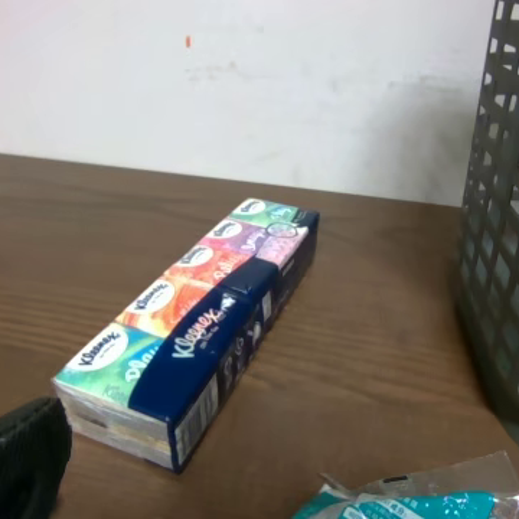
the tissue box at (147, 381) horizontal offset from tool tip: left: 0.08m
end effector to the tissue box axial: 0.13m
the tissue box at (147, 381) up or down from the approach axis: down
